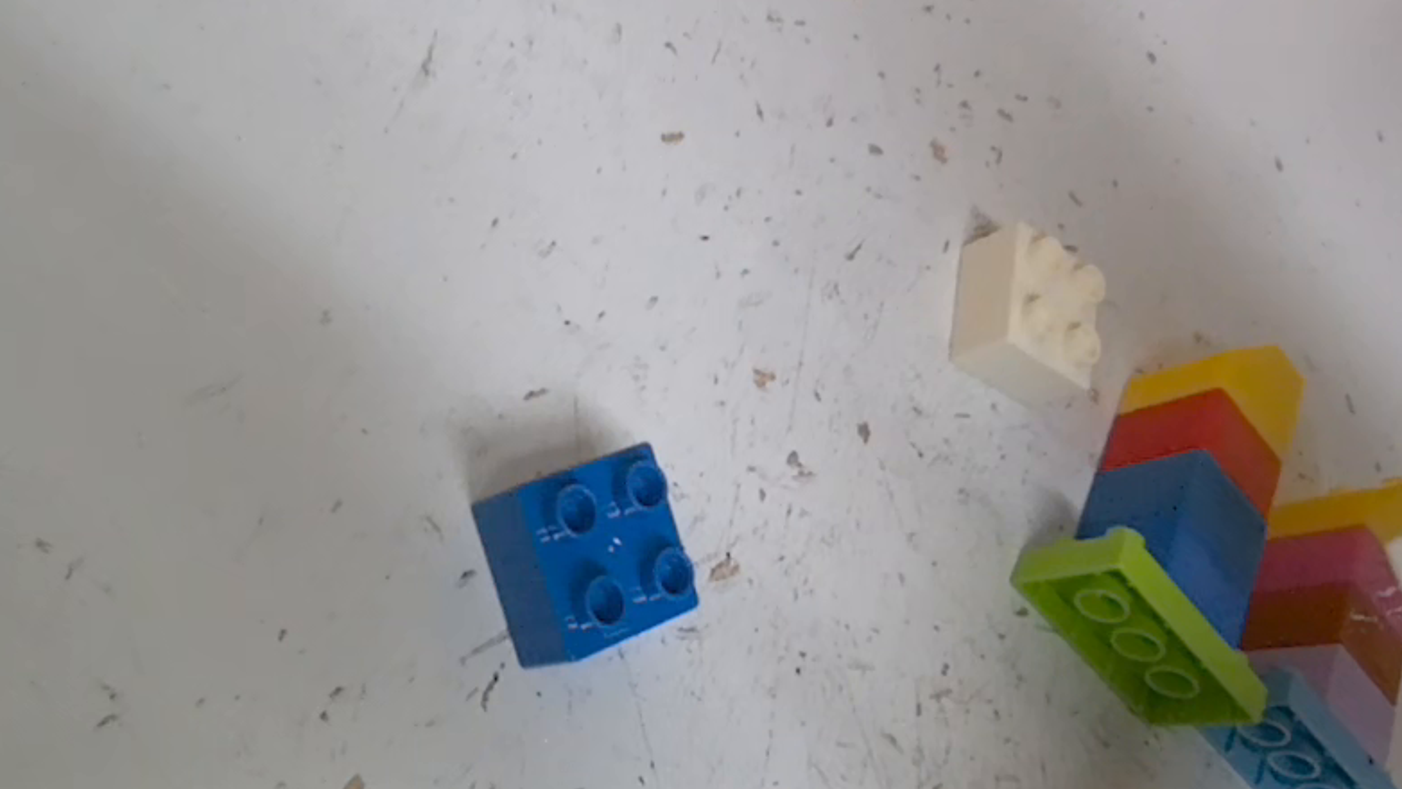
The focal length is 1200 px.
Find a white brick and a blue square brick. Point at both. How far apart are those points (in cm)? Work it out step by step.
White brick: pixel (1031, 307), depth ≈ 29.2 cm
Blue square brick: pixel (581, 554), depth ≈ 21.7 cm
Gap in the image plane ≈ 12.3 cm
Depth gap = 29.2 - 21.7 = 7.5 cm
Total distance = √(gap in the image plane² + depth gap²) = √(12.3² + 7.5²) = 14.4 cm
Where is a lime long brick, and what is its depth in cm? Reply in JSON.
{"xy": [1130, 628], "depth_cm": 29.9}
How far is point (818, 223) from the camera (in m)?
0.287
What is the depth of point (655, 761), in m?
0.242
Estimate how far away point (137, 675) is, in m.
0.192
